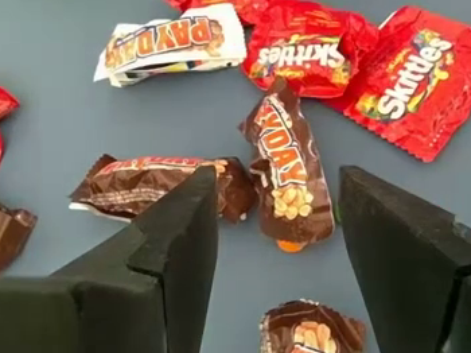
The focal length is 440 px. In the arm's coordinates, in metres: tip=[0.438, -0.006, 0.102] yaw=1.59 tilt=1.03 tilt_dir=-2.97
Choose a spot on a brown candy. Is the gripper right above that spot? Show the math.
Brown candy: at (306, 329)
Where the gripper would land: (325, 303)
Error right in the picture ≈ -0.007 m
Error up in the picture ≈ -0.014 m
Picture right, in the arm's axes = (cos(yaw), sin(yaw)) = (cos(1.59), sin(1.59)) = (-0.019, 1.000)
Picture up, in the arm's axes = (-sin(yaw), cos(yaw)) = (-1.000, -0.019)
Move = error right × picture right + error up × picture up = -0.007 × (-0.019, 1.000) + (-0.014) × (-1.000, -0.019) = (0.014, -0.007) m
New position = tip + move = (0.438, -0.006) + (0.014, -0.007) = (0.452, -0.013) m
Length of the move = √(0.014² + (-0.007)²) = 0.016 m
Lined up (within 0.02 m)? 0.016 < 0.02, so yes
